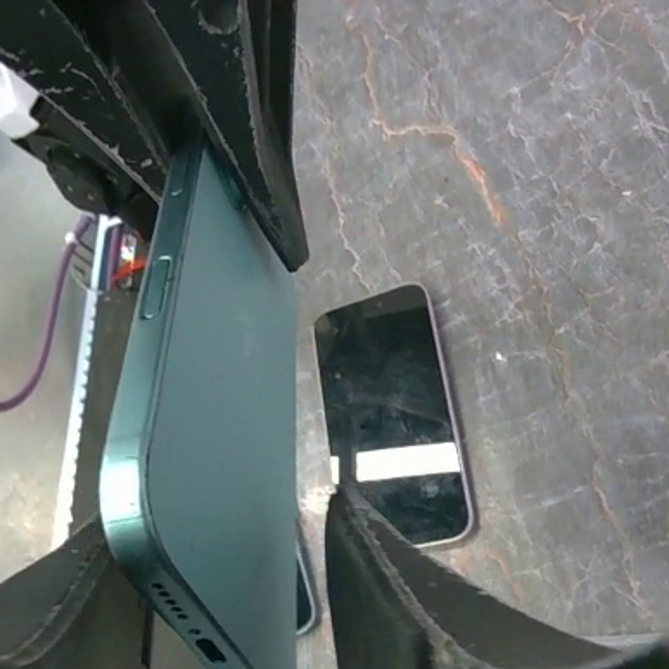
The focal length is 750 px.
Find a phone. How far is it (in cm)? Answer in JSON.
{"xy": [379, 346], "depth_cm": 41.8}
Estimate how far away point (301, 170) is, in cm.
49.9
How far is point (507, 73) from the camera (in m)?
0.444
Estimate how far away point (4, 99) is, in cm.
38.7
